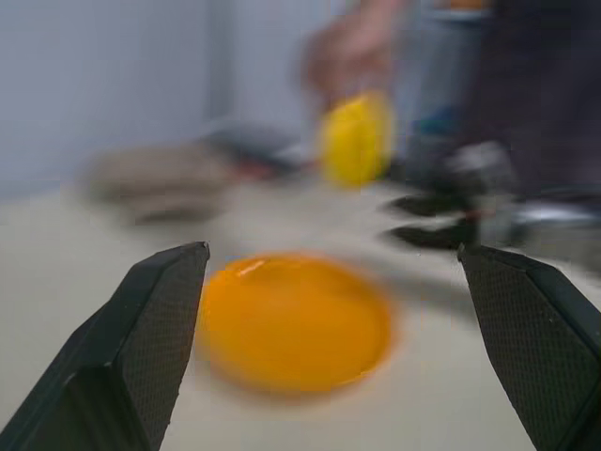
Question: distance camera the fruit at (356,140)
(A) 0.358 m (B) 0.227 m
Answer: A

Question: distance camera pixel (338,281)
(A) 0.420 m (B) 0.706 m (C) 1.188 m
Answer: A

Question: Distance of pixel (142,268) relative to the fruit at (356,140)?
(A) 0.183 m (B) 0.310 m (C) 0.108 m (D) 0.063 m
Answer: B

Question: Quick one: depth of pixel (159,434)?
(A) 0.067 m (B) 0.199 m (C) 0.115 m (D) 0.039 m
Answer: A

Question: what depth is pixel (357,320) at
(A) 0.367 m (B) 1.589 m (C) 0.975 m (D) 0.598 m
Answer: A

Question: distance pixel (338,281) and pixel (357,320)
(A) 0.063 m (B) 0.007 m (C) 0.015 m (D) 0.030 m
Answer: A

